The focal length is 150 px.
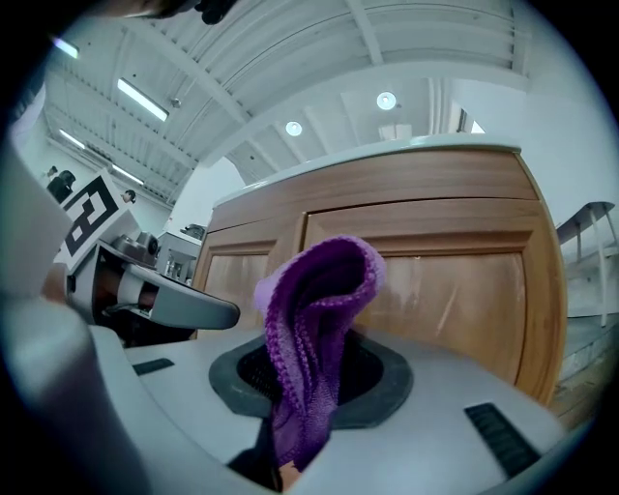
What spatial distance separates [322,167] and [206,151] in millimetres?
3562

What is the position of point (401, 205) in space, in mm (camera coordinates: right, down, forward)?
(84, -42, 123)

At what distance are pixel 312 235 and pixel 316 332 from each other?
10.5 centimetres

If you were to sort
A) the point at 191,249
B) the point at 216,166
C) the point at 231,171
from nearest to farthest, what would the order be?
the point at 191,249
the point at 216,166
the point at 231,171

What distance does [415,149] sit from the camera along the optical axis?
13.0cm

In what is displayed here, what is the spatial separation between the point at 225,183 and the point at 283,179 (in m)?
4.32

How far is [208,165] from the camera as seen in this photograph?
8.088 feet

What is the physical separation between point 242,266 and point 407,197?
9.03 inches

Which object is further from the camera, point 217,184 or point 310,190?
point 217,184

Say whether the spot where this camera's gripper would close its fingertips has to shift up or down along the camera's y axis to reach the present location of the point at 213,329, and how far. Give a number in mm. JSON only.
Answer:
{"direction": "down", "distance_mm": 19}

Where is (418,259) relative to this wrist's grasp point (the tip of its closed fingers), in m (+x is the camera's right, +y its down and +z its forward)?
(0.097, -0.045, 0.003)

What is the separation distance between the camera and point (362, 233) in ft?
0.44

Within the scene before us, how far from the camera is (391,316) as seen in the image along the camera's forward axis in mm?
106

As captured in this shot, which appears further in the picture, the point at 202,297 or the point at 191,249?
the point at 191,249

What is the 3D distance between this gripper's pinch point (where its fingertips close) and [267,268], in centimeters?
9.2

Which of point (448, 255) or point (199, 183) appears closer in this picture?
point (448, 255)

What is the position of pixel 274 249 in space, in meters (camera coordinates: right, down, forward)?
(-0.048, 0.000, 0.179)

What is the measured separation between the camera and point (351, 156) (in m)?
0.17

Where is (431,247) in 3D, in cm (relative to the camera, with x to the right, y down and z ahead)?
(10.0, -0.2, 10.4)

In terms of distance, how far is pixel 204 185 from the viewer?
272.3 cm

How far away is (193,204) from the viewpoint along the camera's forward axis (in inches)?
99.78

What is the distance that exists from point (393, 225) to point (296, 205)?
12.0 centimetres

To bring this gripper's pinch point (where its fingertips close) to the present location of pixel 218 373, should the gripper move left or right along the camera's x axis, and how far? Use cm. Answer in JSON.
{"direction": "left", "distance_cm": 2.9}

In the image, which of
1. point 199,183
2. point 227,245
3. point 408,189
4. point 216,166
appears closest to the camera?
point 408,189

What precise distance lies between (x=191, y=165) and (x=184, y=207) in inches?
40.85

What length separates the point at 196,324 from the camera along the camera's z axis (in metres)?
0.10

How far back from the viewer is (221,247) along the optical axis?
250 millimetres
